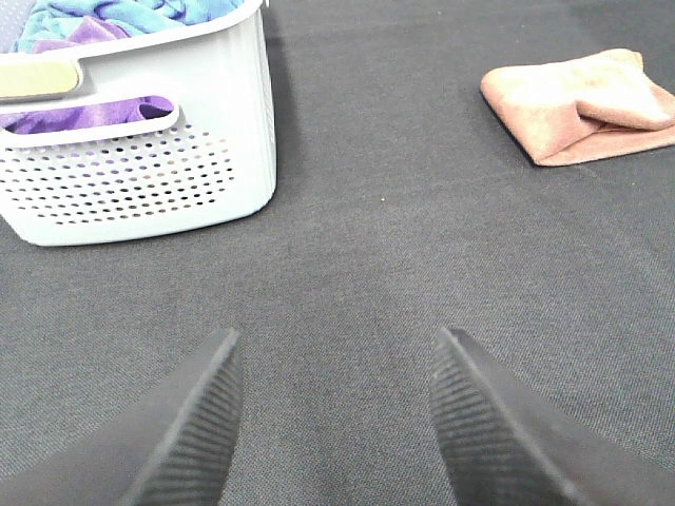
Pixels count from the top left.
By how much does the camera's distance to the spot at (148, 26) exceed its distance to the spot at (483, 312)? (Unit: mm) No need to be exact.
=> 104 mm
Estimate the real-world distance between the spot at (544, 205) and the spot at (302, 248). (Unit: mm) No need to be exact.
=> 225 mm
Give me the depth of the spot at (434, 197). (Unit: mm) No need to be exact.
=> 488 mm
